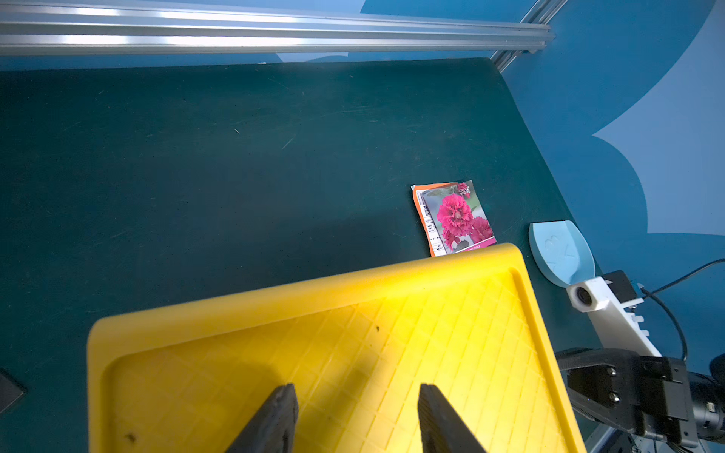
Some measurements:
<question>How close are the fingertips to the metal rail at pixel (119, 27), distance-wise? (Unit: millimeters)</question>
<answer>380</answer>
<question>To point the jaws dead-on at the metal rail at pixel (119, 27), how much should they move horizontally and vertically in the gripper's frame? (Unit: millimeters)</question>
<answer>left 238, then up 151</answer>
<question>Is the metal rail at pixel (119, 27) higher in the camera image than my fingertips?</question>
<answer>yes</answer>
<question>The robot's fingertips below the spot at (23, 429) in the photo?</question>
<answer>no</answer>
